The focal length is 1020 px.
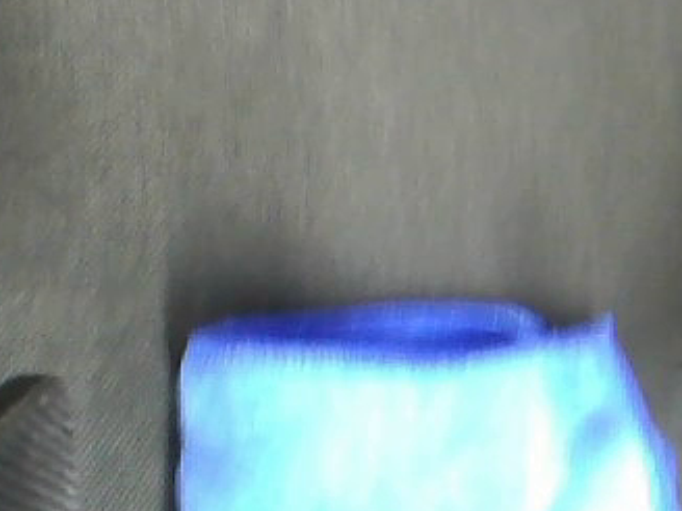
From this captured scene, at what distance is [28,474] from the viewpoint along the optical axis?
10.9 centimetres

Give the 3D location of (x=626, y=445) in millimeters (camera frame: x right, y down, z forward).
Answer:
(93, 61, 334)

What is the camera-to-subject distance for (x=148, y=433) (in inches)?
11.92

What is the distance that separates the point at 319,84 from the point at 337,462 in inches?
4.81

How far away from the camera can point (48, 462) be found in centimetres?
11.5

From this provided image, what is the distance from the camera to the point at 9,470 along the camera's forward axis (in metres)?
0.105

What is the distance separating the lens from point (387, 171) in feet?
1.122

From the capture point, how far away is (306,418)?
0.272 metres

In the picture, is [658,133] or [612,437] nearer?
[612,437]

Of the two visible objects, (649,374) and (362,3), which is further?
(649,374)

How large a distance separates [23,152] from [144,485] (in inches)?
3.92

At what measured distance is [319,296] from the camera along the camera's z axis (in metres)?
0.329

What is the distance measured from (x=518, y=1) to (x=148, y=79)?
0.481 ft

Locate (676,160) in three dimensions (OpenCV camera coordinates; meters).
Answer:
(0.137, -0.038, 0.411)

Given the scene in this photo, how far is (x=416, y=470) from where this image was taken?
11.43 inches

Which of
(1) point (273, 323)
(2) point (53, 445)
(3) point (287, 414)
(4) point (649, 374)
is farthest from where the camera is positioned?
(4) point (649, 374)

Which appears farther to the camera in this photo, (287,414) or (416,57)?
(416,57)

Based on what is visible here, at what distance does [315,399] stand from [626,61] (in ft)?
0.681

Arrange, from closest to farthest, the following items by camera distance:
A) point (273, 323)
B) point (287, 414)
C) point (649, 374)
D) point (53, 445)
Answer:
point (53, 445) → point (287, 414) → point (273, 323) → point (649, 374)

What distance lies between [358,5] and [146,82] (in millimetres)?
79

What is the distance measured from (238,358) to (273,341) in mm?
36

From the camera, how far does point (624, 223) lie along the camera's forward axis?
0.397 meters

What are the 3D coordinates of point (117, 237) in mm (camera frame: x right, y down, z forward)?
(-63, -5, 297)
